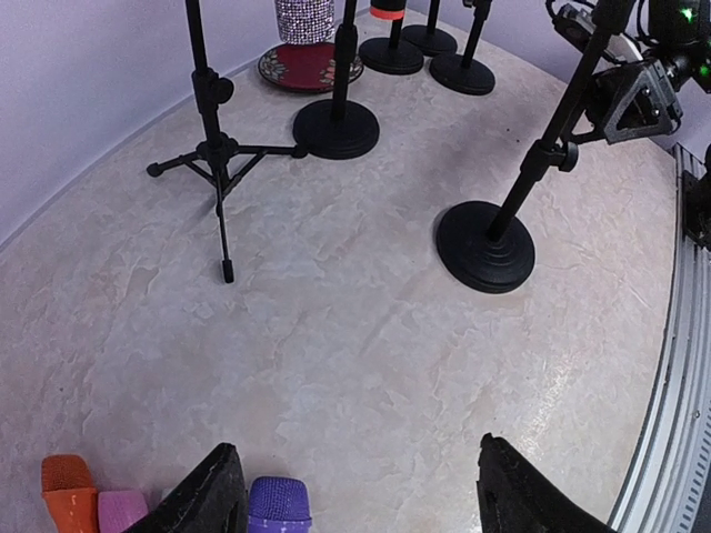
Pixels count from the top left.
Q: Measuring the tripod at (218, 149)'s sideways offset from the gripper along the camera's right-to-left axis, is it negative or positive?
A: positive
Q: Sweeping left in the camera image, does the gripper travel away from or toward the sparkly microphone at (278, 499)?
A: toward
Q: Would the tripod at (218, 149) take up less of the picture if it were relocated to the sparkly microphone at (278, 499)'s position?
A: no
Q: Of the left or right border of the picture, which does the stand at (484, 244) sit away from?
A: left
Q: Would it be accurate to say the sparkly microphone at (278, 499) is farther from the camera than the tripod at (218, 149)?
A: no
